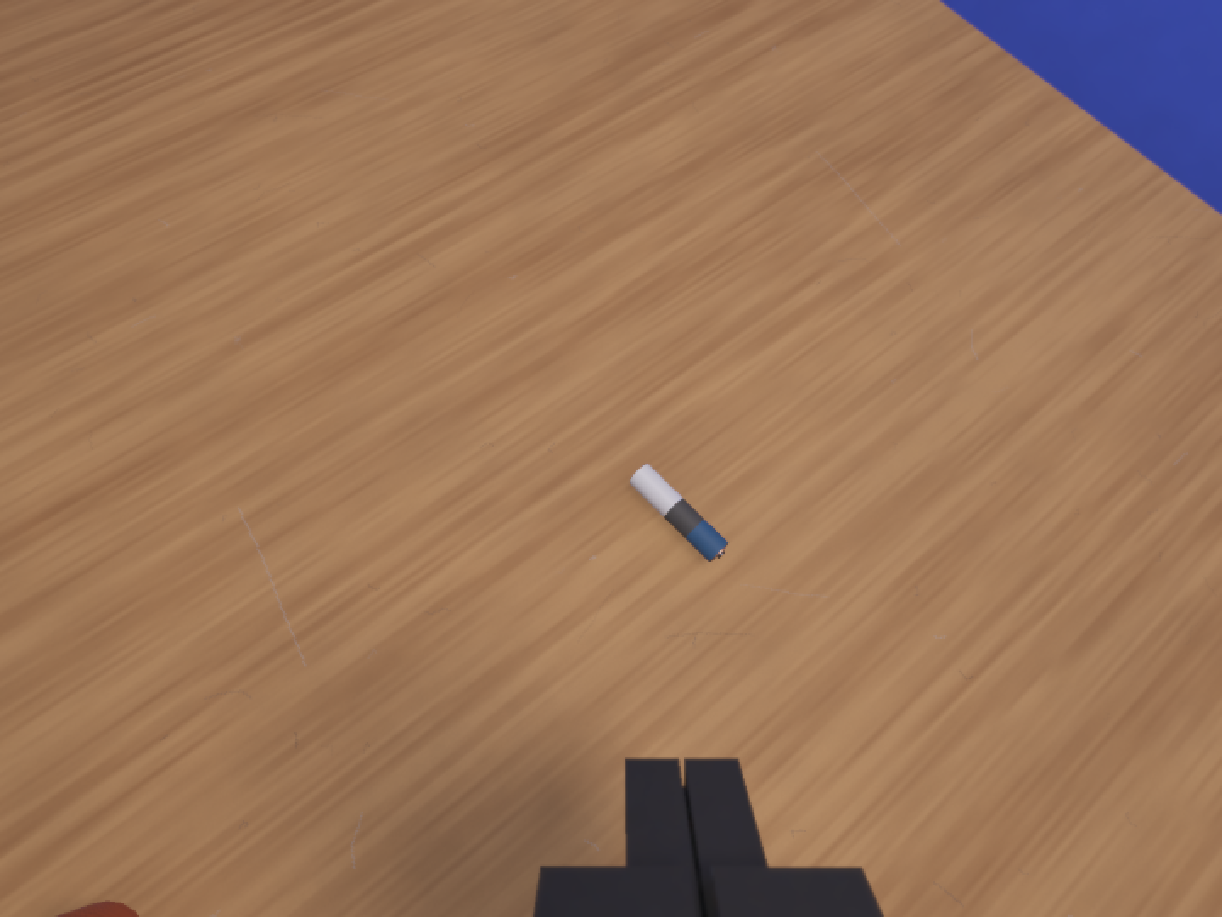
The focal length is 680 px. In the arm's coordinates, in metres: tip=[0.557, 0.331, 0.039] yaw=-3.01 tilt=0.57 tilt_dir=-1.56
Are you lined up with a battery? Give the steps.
Battery: pixel (679, 513)
Spot straight below the gripper: (623, 763)
Offset right in the picture ≈ 0.020 m
Offset up in the picture ≈ 0.086 m
Picture right, in the arm's axes = (cos(yaw), sin(yaw)) = (cos(-3.01), sin(-3.01)) = (-0.991, -0.131)
Picture up, in the arm's axes = (-sin(yaw), cos(yaw)) = (0.131, -0.991)
Move = offset right × picture right + offset up × picture up = 0.020 × (-0.991, -0.131) + 0.086 × (0.131, -0.991) = (-0.009, -0.088) m
Goal = tip + move = (0.557, 0.331) + (-0.009, -0.088) = (0.548, 0.243) m
Distance to move = √((-0.009)² + (-0.088)²) = 0.088 m
Lined up (within 0.02 m)? 0.088 ≥ 0.02, so no
